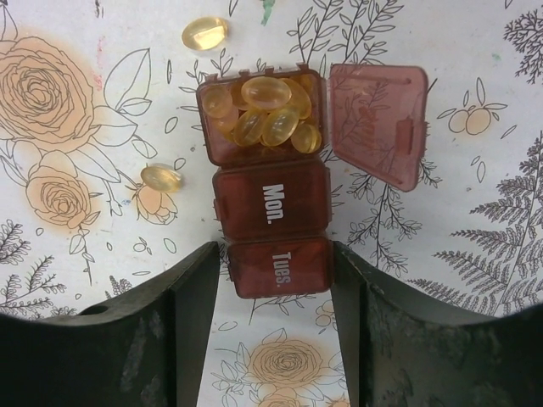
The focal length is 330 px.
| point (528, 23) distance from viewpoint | 0.11 m |
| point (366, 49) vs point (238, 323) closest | point (366, 49) |
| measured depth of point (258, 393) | 0.20 m |
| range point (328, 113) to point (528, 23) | 0.08 m |
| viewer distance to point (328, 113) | 0.10 m |
